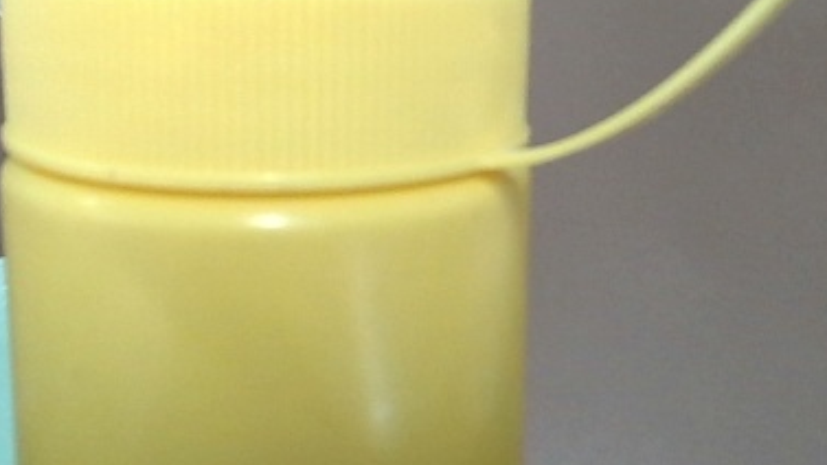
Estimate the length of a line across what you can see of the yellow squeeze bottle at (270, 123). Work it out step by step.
Real span ~ 5.5 cm
Endpoints: (5, 123), (525, 123)
Span in pixels = 525 - 5 = 520 px
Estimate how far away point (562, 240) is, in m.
0.407
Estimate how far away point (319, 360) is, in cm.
8.1
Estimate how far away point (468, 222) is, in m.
0.086
